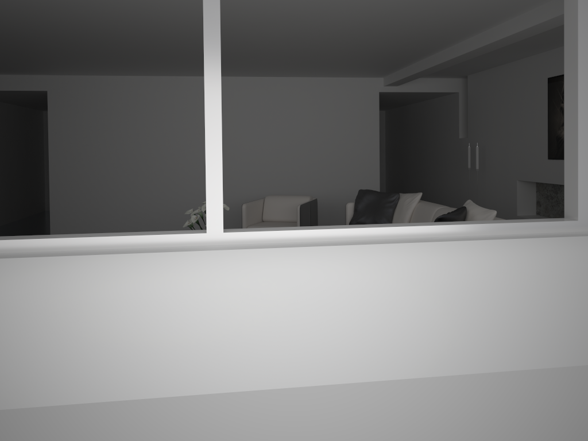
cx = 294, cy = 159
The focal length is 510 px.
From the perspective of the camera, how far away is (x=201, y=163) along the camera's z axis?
8.02 metres

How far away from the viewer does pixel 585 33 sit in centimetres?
267

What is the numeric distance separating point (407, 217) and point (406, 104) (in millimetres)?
5465

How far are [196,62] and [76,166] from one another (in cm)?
268

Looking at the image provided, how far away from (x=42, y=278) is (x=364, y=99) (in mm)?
6440

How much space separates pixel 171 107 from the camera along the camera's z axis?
793 centimetres

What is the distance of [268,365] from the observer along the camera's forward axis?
280 cm

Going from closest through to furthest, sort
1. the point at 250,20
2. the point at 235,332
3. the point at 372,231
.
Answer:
the point at 372,231, the point at 235,332, the point at 250,20

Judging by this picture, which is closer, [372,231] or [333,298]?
[372,231]

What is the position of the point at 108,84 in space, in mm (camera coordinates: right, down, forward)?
(-2858, -1160, 7804)

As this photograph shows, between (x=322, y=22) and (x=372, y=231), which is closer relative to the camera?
(x=372, y=231)

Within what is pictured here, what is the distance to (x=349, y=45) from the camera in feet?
18.9

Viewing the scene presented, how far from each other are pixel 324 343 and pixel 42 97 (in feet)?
25.1

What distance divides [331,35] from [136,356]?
365cm

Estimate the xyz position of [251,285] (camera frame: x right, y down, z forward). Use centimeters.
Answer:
(-23, 69, 278)

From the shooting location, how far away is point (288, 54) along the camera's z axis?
20.5ft

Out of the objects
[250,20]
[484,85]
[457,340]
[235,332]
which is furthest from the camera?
[484,85]

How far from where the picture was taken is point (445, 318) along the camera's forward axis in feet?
9.62

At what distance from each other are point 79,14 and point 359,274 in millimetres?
3249

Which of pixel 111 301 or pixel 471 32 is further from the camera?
pixel 471 32

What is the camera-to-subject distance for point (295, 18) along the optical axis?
452 centimetres

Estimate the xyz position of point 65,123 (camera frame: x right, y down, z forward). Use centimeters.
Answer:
(-350, -55, 773)

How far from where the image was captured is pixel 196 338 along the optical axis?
274cm
